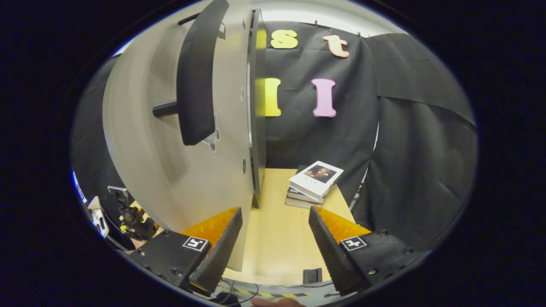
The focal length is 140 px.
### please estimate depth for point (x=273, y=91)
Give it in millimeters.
about 702mm

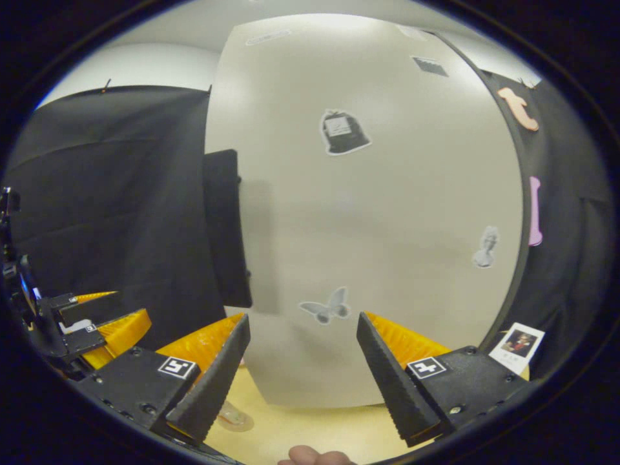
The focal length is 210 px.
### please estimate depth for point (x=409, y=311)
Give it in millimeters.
about 187mm

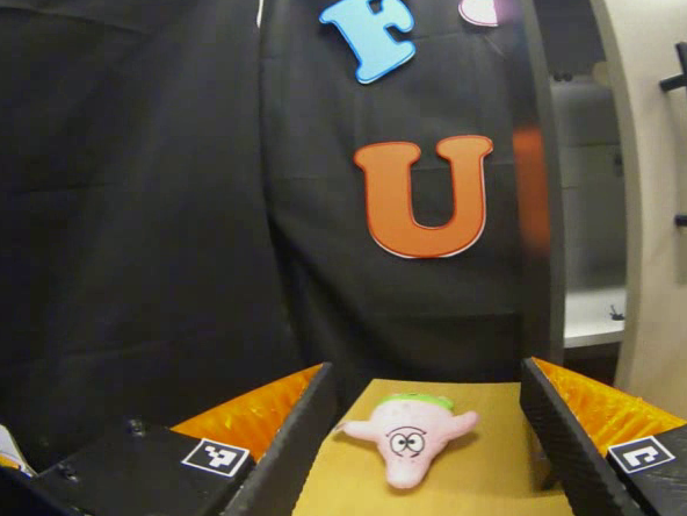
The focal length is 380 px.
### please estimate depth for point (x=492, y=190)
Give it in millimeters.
about 695mm

